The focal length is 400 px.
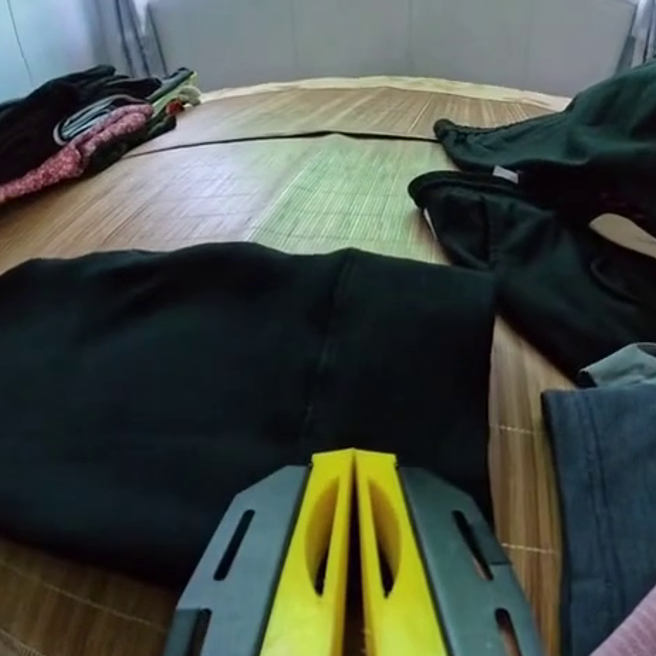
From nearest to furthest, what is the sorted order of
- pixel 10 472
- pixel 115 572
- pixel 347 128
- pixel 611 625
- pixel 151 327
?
1. pixel 611 625
2. pixel 115 572
3. pixel 10 472
4. pixel 151 327
5. pixel 347 128

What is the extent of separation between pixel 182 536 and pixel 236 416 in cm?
6.2

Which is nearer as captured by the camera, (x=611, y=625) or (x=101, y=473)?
(x=611, y=625)

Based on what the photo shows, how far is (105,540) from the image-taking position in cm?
13.8

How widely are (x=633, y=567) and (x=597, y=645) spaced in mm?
38

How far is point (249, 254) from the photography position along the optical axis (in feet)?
0.862

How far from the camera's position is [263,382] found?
19.6 cm

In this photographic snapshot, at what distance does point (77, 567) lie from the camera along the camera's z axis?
0.475 feet

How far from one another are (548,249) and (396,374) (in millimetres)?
216

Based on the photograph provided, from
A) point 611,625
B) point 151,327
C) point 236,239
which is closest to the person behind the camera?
point 611,625

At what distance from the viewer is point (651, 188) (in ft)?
0.963

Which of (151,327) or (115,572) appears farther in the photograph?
(151,327)

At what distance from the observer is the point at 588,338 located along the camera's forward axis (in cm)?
22.2

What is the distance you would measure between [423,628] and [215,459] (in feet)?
0.428

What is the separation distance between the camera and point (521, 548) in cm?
13.8

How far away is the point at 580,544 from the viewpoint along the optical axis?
12.6 cm

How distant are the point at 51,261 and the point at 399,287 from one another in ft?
1.013

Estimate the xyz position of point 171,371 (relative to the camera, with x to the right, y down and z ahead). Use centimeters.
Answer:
(-8.6, 1.9, 21.0)

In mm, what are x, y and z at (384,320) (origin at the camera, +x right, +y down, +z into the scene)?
(29, -5, 208)

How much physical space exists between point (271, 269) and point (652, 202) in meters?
0.340

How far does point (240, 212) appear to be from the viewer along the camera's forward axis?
42.7 centimetres

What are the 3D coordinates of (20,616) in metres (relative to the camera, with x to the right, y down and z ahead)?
(-0.161, 0.122, 0.126)
